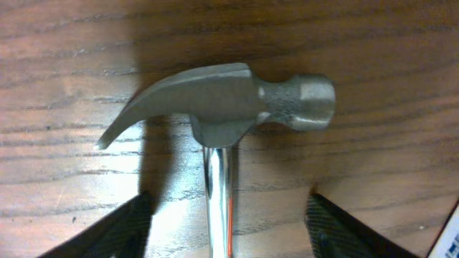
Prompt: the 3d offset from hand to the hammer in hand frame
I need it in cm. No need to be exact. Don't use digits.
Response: Right: zero centimetres / up: five centimetres / back: one centimetre.

